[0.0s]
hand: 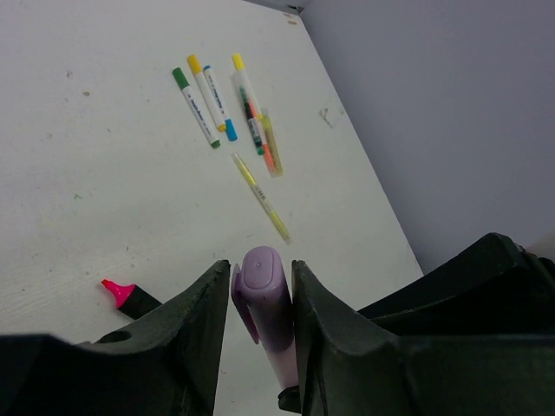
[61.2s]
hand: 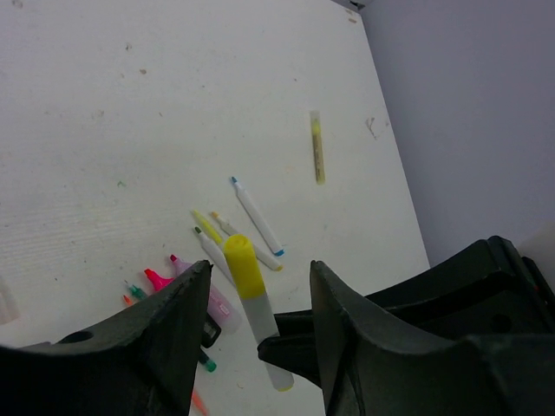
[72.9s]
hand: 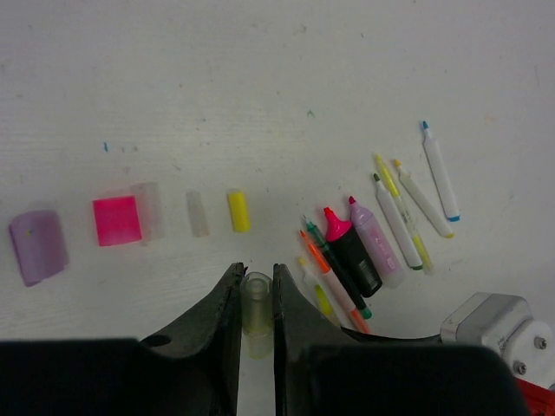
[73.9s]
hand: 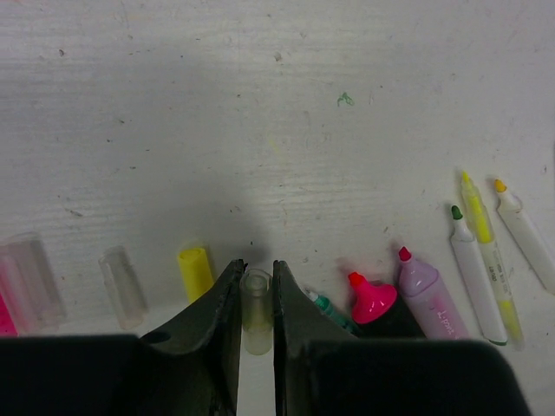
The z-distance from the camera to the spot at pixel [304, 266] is 16.7 cm.
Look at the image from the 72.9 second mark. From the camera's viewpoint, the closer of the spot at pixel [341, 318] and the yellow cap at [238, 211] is the yellow cap at [238, 211].
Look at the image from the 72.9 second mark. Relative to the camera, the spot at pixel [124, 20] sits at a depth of 22.2 cm.
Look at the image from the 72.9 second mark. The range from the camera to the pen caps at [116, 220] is 22.0 cm.
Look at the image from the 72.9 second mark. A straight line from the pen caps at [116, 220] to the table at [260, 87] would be 14.5 cm long.
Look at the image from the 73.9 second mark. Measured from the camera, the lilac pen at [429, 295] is 17.8 cm away.
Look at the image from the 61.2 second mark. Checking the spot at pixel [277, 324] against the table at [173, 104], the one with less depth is the spot at pixel [277, 324].
